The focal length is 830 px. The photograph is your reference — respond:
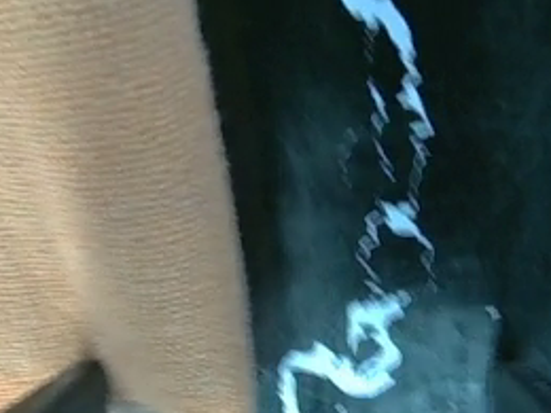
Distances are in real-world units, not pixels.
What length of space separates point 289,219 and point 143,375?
3.7 cm

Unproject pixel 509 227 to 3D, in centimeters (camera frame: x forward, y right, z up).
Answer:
(13.5, 3.8, -0.4)

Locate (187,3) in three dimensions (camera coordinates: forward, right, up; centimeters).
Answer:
(11.8, -1.2, 2.8)

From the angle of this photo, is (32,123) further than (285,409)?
No

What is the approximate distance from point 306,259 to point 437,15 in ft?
0.150

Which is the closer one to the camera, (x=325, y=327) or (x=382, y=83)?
(x=382, y=83)

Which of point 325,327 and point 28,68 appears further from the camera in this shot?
point 325,327

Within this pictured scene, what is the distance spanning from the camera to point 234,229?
0.135 meters

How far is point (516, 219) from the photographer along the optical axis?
13.4 centimetres

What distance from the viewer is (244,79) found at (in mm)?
129

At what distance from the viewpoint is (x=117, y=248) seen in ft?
0.427

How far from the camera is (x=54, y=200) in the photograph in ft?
0.421

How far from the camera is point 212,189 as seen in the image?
12.8cm

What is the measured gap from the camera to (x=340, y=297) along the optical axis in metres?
0.144

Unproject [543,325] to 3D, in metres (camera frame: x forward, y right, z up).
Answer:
(0.142, 0.047, -0.021)

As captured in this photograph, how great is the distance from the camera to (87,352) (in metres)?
0.143

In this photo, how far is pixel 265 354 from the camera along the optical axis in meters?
0.152

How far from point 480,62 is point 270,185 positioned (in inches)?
1.50

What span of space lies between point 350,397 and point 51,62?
0.080m
